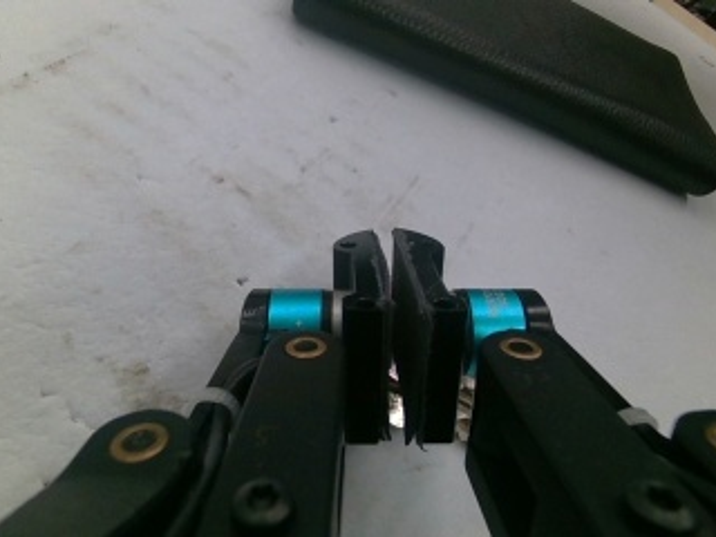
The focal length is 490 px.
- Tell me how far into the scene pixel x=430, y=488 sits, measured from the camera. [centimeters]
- 10.9 cm
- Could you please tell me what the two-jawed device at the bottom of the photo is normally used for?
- It is normally used for grasping and holding objects.
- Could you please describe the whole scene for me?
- A black gripper with shiny blue cylindrical parts and brass-coloured rings reaches in from the bottom, its two jaws nearly closed. Beneath it is a whitish surface with scuffs and brownish marks. A black, textured object that looks like a wallet or case lies towards the top right.
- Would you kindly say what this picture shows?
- The picture shows a black mechanical gripper with bright blue parts above a pale, marked surface, with a black, leather-like object lying beyond it.
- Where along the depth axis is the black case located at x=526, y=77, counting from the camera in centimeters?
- 18.6 cm
